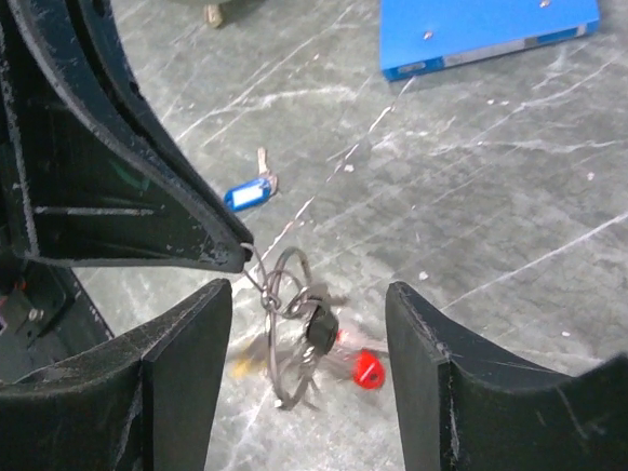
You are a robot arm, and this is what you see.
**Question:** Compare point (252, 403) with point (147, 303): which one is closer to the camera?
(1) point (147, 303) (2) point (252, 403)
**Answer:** 2

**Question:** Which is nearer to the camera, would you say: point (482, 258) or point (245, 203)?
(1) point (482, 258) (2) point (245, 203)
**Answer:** 1

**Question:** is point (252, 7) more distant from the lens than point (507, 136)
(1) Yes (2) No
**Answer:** 1

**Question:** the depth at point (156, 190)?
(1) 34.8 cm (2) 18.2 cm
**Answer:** 2

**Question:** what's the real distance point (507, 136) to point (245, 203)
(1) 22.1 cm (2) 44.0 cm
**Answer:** 1

